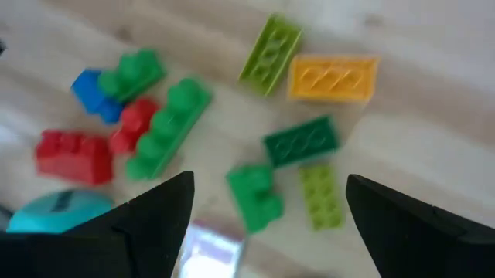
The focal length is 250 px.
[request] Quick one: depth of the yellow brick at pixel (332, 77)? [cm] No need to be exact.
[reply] About 20 cm
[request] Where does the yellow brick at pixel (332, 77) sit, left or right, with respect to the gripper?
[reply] Right
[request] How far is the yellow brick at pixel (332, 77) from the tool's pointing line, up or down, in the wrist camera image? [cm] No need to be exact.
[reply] 3 cm up
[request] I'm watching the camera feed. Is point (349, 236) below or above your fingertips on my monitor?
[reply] Below
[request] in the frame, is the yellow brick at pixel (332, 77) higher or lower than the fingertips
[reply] Higher
